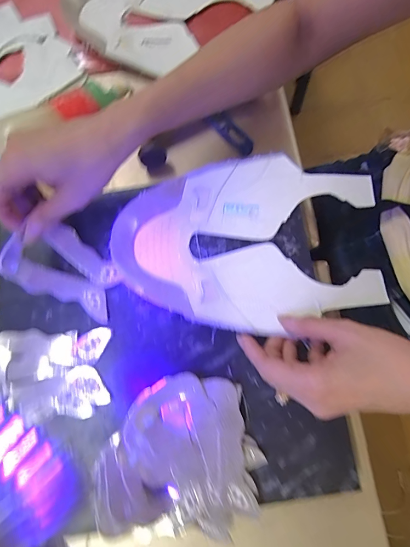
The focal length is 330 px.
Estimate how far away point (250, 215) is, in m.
0.31
